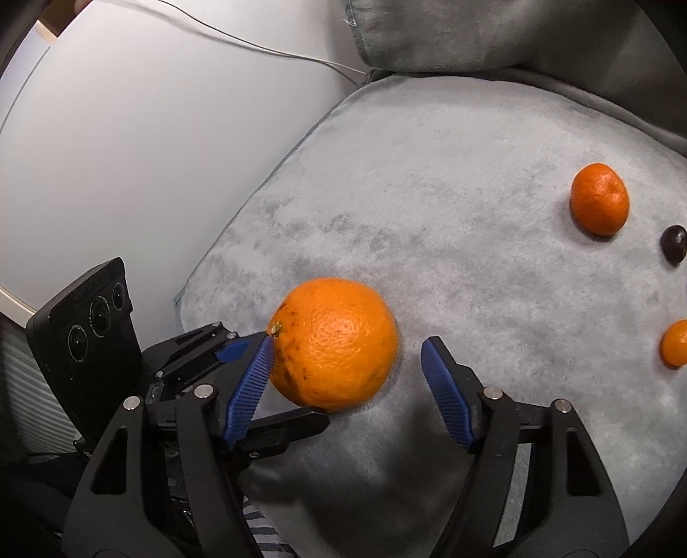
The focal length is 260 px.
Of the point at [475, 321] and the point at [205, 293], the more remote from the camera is the point at [205, 293].
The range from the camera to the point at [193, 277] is 299 mm.
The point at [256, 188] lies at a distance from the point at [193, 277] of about 141 mm.
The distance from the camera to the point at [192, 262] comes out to 309 mm.
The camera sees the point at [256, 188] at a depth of 317 mm.
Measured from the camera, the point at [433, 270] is 147 mm away.
